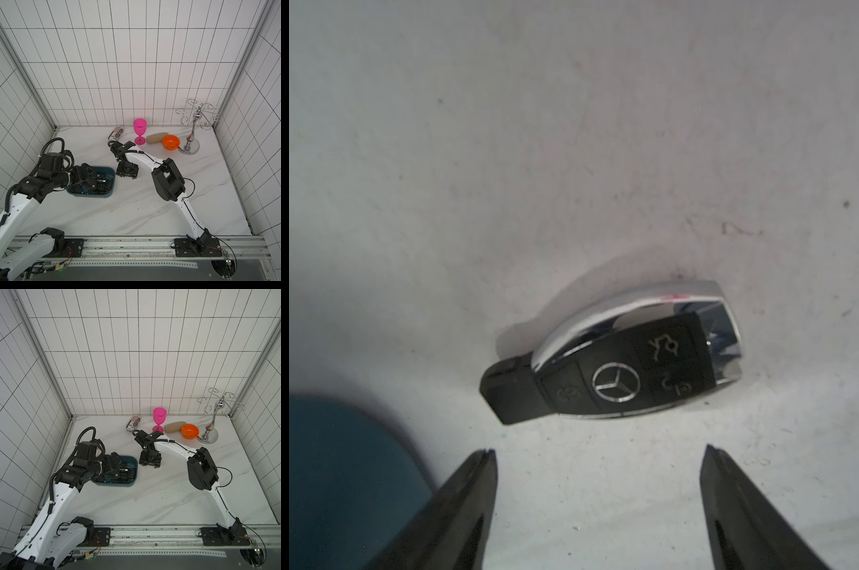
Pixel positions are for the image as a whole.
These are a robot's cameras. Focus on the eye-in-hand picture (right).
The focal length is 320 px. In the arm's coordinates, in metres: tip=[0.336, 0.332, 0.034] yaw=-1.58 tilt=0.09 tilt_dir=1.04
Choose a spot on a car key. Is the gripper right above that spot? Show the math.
Car key: at (614, 365)
Where the gripper would land: (606, 415)
Gap right in the picture ≈ 0.003 m
Gap up in the picture ≈ 0.032 m
Picture right, in the arm's axes = (cos(yaw), sin(yaw)) = (cos(-1.58), sin(-1.58)) = (-0.009, -1.000)
Picture up, in the arm's axes = (-sin(yaw), cos(yaw)) = (1.000, -0.009)
Move = gap right × picture right + gap up × picture up = 0.003 × (-0.009, -1.000) + 0.032 × (1.000, -0.009) = (0.032, -0.003) m
New position = tip + move = (0.336, 0.332) + (0.032, -0.003) = (0.368, 0.329) m
Distance to move = √(0.032² + (-0.003)²) = 0.032 m
Lined up (within 0.02 m)? 0.032 ≥ 0.02, so no
